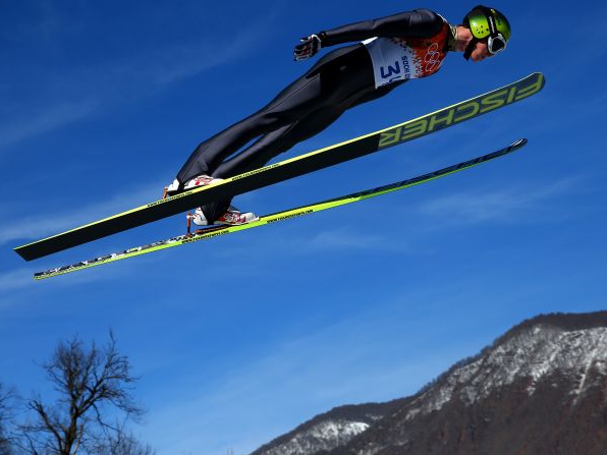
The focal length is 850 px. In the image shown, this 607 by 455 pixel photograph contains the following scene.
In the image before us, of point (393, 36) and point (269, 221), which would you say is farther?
point (269, 221)

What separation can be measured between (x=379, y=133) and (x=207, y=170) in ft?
5.21

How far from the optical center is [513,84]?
24.8 feet

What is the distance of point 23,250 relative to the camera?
27.4ft

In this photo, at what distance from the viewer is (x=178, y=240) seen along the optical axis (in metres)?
8.56

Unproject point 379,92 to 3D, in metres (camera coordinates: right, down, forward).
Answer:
(0.70, -1.26, 7.84)

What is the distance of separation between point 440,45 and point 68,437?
88.4 ft

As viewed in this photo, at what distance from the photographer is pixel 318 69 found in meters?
7.46

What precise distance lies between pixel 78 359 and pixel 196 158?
26.1 metres

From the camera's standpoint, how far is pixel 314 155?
24.4 ft

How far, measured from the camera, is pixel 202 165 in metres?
7.70

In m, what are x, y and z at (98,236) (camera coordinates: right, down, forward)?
(-1.95, 0.09, 8.12)

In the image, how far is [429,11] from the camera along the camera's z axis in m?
7.23

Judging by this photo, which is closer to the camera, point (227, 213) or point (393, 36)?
point (393, 36)

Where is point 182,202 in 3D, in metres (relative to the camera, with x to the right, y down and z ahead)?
(-1.09, -0.23, 7.70)

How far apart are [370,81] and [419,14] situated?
2.42 ft

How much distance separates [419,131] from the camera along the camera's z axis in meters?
7.53

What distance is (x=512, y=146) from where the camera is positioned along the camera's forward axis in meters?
9.05

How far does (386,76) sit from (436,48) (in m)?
0.51

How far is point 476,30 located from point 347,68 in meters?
1.20
